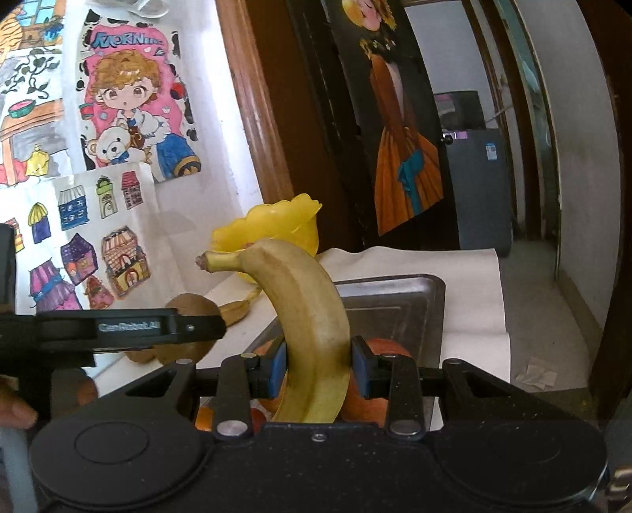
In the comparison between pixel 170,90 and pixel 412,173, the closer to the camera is pixel 170,90.
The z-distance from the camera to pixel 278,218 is 592 millimeters.
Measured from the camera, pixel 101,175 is 343 millimeters away.
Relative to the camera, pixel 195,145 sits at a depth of 521 millimeters.
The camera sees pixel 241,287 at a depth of 523 millimeters.
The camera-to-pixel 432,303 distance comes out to 312 millimeters.
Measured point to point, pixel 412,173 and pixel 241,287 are 800 millimeters apart.
